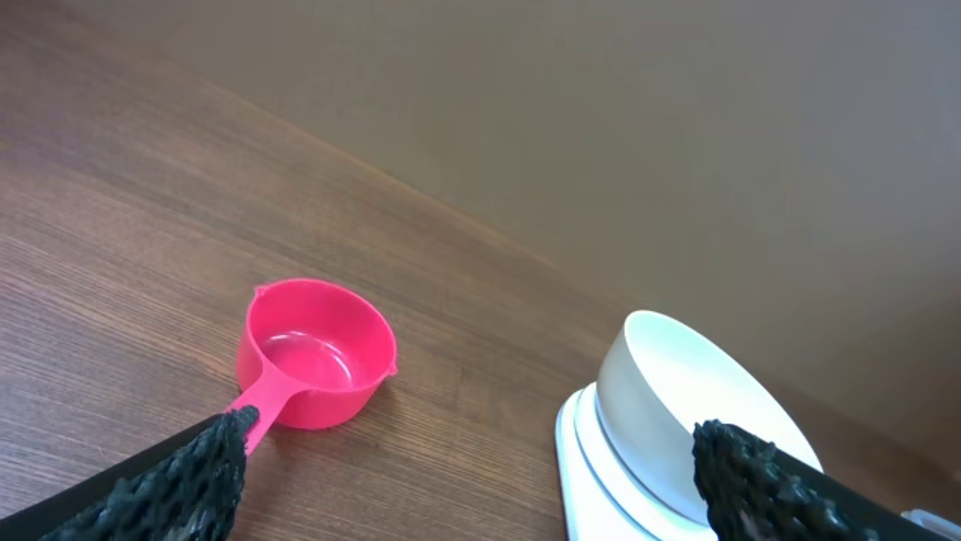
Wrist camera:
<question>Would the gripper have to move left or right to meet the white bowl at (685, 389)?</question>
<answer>right</answer>
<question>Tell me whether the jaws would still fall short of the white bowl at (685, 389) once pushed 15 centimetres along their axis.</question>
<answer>Yes</answer>
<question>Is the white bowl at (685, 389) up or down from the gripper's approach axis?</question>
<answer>down</answer>
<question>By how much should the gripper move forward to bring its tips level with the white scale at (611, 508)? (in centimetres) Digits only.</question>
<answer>14.5</answer>
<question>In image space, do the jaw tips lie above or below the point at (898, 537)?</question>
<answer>Above</answer>
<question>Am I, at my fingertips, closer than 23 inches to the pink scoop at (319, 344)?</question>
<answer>Yes</answer>
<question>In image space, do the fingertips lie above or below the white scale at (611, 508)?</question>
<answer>Above</answer>
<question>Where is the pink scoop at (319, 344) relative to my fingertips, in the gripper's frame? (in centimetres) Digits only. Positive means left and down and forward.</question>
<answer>10.8, 11.4, 19.9</answer>
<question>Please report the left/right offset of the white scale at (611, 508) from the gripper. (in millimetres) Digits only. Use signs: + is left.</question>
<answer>-85</answer>
